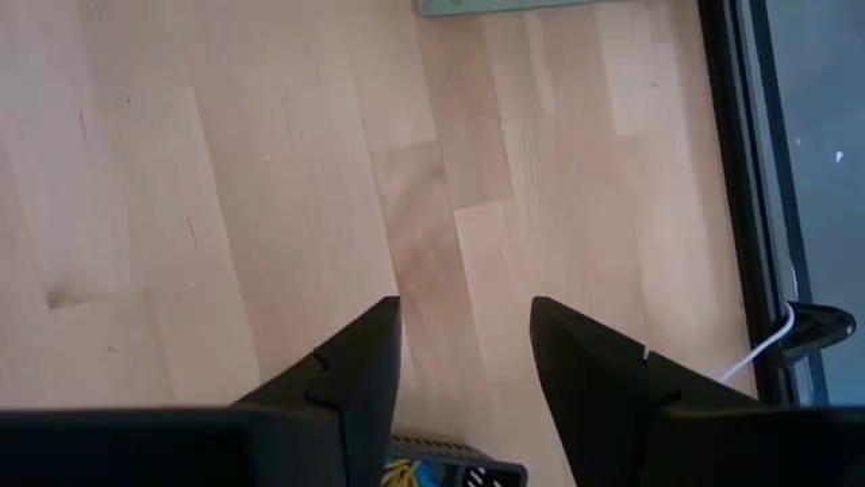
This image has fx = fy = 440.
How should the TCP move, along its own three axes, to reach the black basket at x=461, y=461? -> Right by 0.7 cm, down by 15.0 cm, forward by 9.3 cm
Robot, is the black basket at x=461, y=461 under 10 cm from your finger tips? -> No
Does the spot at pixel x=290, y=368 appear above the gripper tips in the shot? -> No
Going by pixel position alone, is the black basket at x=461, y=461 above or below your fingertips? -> Below
